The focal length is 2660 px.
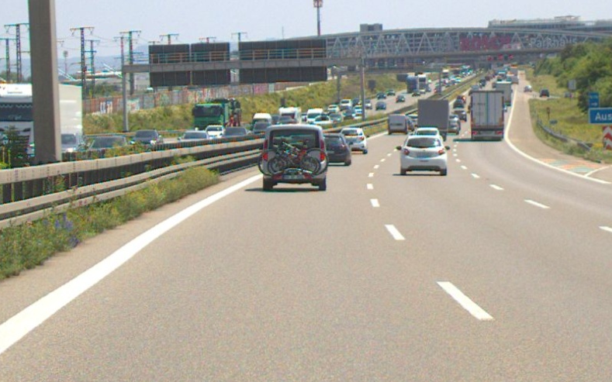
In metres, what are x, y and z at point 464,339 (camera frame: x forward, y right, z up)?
(21.09, 1.26, -1.17)

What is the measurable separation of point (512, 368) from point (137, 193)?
30857 mm

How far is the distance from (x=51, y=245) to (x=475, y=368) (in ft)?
44.7

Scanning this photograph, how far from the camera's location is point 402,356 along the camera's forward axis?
19.3 meters

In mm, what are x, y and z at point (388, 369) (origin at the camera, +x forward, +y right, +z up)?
(18047, 562, -1206)

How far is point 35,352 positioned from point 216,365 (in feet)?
4.95

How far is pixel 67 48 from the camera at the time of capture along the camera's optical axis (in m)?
53.8

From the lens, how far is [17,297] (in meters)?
25.9

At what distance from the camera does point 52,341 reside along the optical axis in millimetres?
20127

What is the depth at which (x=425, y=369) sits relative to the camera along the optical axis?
59.3 feet

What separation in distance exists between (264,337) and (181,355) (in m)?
1.85

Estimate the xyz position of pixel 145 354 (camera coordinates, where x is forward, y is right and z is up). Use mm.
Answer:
(19276, -1166, -1181)

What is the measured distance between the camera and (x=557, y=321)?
2326cm

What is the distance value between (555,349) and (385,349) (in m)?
1.35

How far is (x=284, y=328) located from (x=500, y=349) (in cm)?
266

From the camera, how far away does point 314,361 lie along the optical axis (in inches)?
740

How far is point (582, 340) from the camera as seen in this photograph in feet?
68.5

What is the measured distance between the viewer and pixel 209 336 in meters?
21.1
